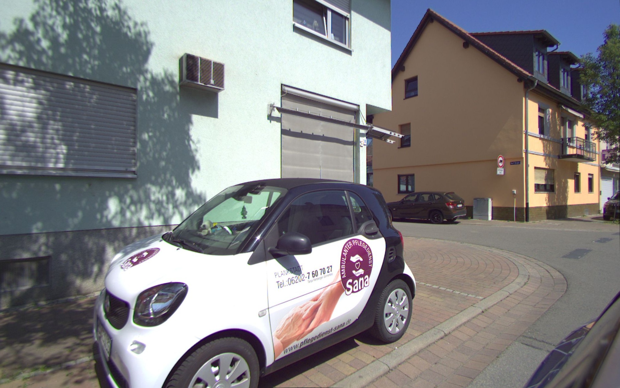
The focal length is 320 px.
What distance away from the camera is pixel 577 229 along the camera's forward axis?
12.1 meters

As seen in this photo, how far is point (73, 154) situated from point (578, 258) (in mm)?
9431

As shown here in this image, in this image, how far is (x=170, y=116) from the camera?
514 centimetres

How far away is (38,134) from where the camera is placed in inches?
162

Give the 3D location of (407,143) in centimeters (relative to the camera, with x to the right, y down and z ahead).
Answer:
(770, -343, 2439)

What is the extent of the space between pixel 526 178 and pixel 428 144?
18.1 ft

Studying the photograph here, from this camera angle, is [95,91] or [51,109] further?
[95,91]

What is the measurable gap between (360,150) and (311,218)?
493 centimetres

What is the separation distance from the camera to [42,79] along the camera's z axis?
13.6 feet

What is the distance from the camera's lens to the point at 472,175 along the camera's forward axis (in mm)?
17117

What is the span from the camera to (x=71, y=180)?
4.33 meters

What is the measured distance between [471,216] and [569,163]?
295 inches

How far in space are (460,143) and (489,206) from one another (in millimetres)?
3613

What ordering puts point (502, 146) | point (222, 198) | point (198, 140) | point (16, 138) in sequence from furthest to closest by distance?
point (502, 146) > point (198, 140) > point (16, 138) > point (222, 198)

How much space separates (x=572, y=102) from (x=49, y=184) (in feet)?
77.9

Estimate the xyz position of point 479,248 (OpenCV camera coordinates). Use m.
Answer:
(4.34, 1.40, 8.02)

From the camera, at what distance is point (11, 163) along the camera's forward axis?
3.99 m

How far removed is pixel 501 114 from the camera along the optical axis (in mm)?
15906

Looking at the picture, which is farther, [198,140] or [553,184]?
[553,184]

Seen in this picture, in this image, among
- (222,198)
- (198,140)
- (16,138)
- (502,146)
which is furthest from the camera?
(502,146)

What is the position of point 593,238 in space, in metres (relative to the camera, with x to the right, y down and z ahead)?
(8.48, 1.35, 9.44)

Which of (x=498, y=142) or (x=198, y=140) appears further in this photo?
(x=498, y=142)

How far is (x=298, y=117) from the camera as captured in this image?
7000 mm
